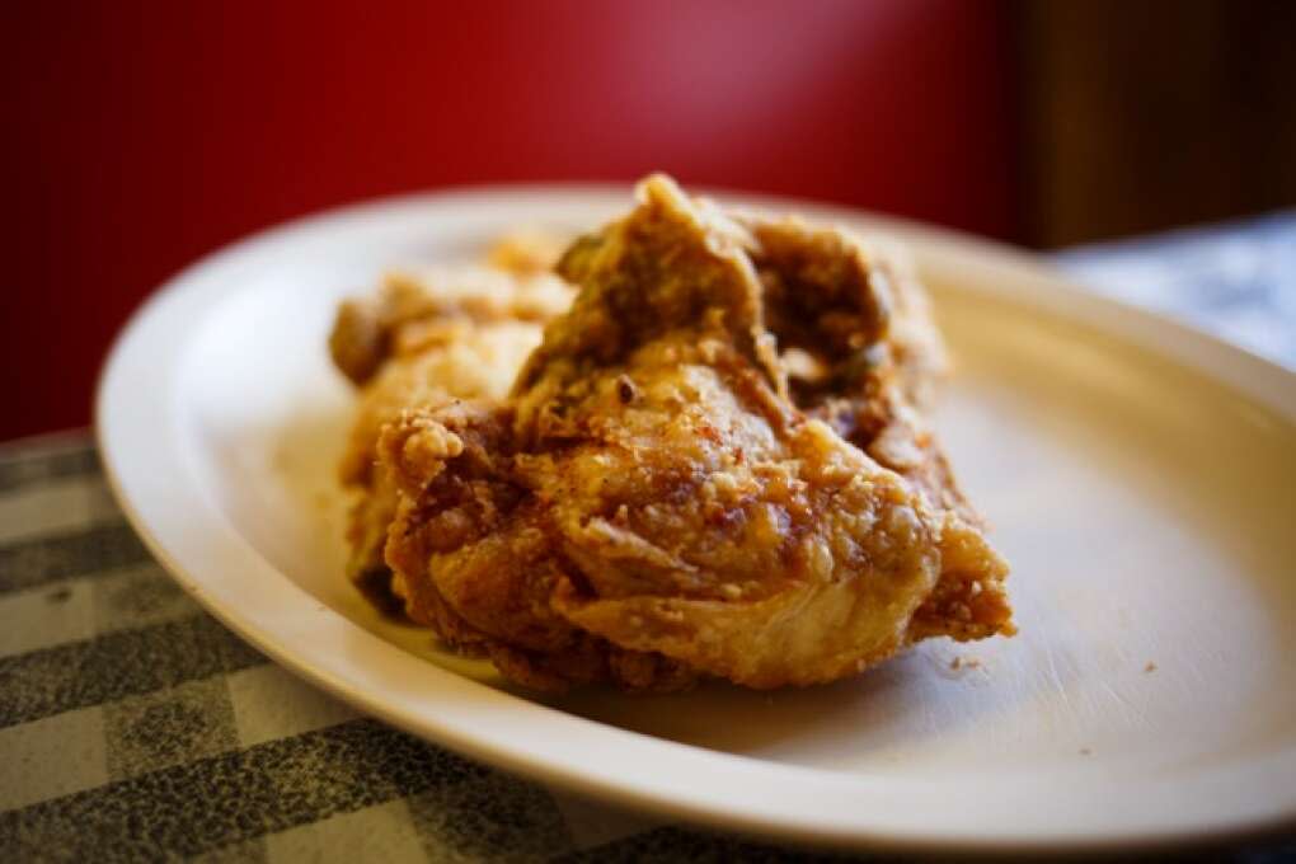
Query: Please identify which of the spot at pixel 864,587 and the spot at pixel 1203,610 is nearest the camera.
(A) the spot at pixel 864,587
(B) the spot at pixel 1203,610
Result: A
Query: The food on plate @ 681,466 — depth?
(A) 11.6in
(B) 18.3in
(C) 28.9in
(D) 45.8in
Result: A
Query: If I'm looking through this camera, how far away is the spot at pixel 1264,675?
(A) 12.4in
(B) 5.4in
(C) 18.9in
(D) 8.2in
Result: A
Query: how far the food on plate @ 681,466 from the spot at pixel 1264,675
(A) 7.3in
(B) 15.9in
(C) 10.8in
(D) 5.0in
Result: D
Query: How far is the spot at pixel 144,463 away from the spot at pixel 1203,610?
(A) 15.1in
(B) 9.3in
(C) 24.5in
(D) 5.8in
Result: B
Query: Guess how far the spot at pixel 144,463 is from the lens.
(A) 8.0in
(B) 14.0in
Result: B
